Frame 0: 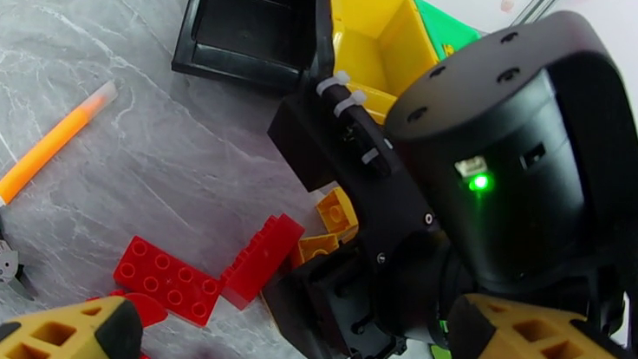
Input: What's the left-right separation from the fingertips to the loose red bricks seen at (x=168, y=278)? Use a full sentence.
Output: Measured sideways from the fingers, the position of the loose red bricks seen at (x=168, y=278) is 7.8cm left.
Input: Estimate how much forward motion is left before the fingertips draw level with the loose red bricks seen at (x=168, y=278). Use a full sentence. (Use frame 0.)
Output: In the gripper's forward direction, the gap from the tips to the loose red bricks seen at (x=168, y=278) measures 7.9cm.
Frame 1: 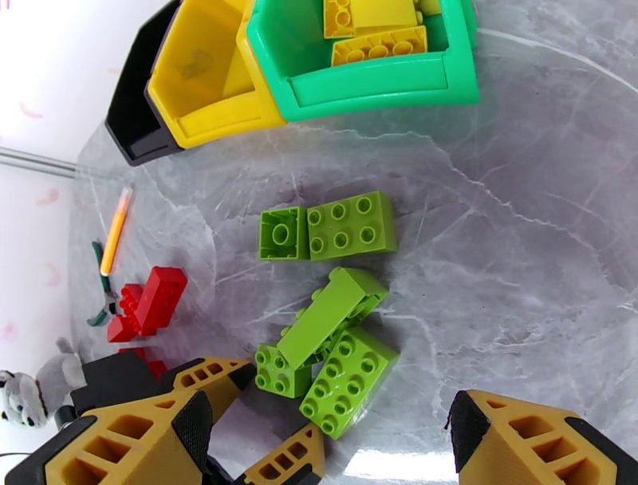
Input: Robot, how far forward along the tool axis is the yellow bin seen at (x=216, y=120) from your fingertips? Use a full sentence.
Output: The gripper's remaining advance to be level with the yellow bin seen at (x=216, y=120) is 19.0cm.
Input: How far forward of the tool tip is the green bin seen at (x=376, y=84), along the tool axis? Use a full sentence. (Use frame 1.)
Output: The approach-axis offset between the TCP and the green bin seen at (x=376, y=84) is 12.6cm.
